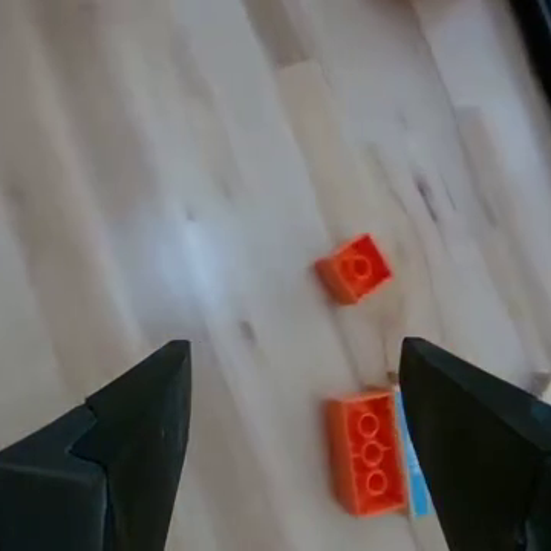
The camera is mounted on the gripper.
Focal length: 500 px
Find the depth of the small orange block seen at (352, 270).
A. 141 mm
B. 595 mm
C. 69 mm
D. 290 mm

D

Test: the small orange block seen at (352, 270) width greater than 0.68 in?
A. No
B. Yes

B

